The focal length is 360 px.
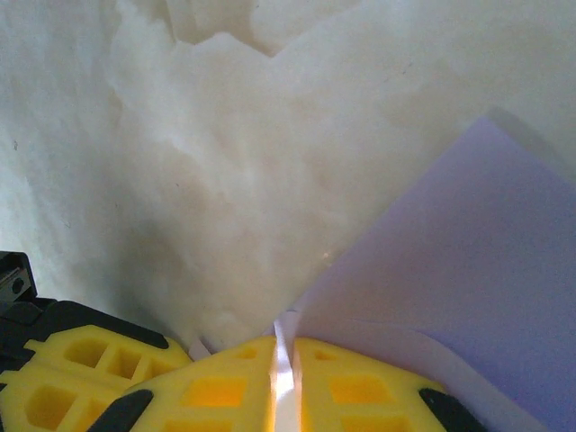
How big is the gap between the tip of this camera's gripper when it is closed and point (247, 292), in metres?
0.020

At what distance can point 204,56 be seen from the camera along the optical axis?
92 millimetres

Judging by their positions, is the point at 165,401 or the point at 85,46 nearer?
the point at 165,401

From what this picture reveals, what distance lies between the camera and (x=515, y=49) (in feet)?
0.177

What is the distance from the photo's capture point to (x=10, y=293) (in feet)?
0.422

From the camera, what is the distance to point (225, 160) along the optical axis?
95mm

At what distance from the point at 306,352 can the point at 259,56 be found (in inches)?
2.70

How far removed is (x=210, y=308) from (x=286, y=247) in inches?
1.59

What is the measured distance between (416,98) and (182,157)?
0.226ft

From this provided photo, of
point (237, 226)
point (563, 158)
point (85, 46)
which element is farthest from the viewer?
point (85, 46)

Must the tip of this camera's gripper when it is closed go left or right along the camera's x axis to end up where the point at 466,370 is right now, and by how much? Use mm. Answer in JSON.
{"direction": "right", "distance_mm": 34}

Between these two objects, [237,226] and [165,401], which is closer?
[165,401]

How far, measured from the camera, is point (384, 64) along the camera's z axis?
2.59 inches

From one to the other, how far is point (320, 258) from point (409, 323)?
24 mm

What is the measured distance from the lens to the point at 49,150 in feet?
0.521

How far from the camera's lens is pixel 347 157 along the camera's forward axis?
0.243 feet

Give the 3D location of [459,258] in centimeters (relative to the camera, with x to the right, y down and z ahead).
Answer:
(3.2, 0.7, 6.5)

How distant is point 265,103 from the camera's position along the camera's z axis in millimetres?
84

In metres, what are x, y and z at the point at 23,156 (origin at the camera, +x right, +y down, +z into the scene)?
(-0.134, -0.032, 0.178)

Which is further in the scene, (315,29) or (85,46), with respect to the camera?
(85,46)

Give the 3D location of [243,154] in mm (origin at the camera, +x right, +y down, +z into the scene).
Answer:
(-11, -17, 91)

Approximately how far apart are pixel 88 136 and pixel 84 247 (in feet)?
0.171

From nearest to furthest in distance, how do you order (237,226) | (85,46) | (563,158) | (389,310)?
(563,158) → (389,310) → (237,226) → (85,46)

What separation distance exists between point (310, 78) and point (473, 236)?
1.79 inches

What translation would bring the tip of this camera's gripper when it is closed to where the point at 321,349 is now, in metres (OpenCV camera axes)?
(0.007, -0.006, -0.013)

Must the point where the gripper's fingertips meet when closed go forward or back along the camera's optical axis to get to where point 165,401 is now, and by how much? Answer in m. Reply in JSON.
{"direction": "back", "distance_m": 0.033}

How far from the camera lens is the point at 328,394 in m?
0.062
